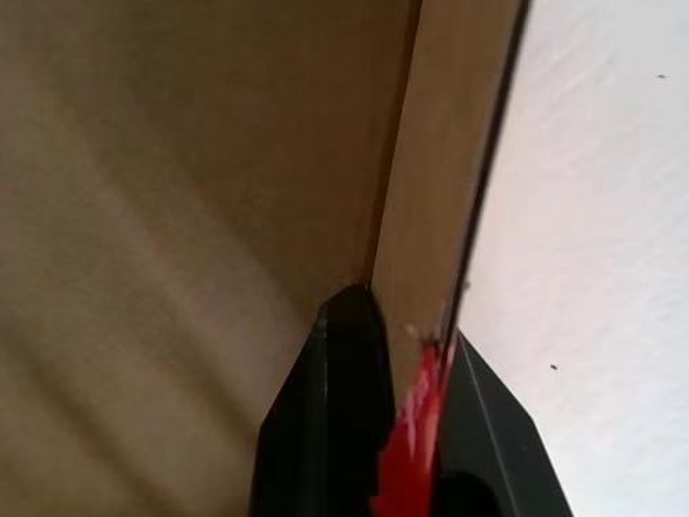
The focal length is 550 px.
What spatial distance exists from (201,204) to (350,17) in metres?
0.040

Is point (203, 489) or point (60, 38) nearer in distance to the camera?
point (60, 38)

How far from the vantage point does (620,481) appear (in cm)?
14.4

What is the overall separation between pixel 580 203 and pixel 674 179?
0.77 inches

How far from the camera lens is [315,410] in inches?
2.62

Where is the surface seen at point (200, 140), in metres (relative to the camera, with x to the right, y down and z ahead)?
(-0.025, -0.020, 0.093)

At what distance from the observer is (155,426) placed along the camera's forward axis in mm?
114

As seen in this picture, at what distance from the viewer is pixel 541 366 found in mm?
122

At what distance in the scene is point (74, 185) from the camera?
94 mm

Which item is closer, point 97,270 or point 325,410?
point 325,410

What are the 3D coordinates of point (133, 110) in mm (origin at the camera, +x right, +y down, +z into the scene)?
(-35, -25, 90)

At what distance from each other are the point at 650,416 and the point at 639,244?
0.050 metres

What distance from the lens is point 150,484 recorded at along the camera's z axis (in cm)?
11.9

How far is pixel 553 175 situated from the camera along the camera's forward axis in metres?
0.106

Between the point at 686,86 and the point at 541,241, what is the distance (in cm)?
3.9

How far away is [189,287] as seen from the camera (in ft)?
0.333

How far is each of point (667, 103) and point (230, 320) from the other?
9.3 cm

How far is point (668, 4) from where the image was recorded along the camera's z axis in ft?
0.315

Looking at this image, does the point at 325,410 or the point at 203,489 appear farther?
the point at 203,489

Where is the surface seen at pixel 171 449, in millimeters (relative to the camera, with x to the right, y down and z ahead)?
(-37, 41, 116)

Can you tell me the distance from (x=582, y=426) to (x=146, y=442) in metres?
0.102
